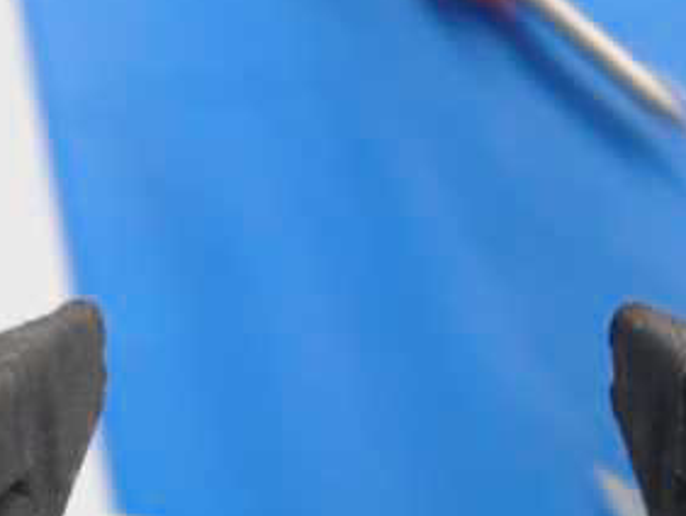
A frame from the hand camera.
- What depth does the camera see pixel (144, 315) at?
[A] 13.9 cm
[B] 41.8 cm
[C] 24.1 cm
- B
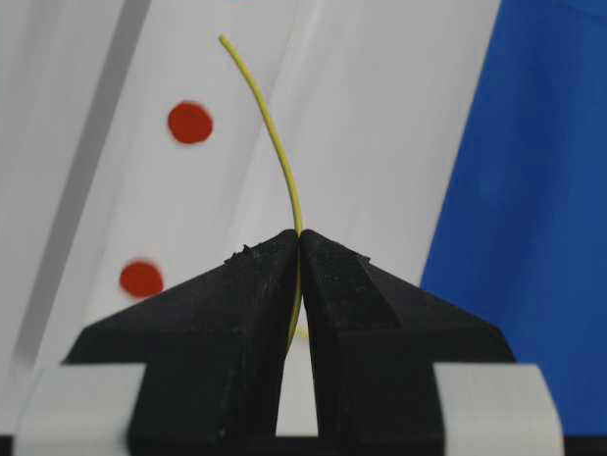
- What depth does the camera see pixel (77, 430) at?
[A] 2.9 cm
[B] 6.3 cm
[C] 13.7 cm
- B
